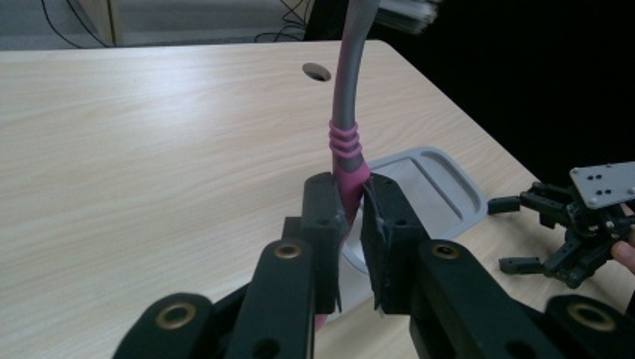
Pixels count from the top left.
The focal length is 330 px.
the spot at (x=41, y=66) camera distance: 0.34 m
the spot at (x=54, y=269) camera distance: 0.23 m
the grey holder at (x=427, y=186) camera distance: 0.27 m
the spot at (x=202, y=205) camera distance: 0.30 m
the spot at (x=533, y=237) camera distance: 0.44 m
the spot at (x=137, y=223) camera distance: 0.27 m
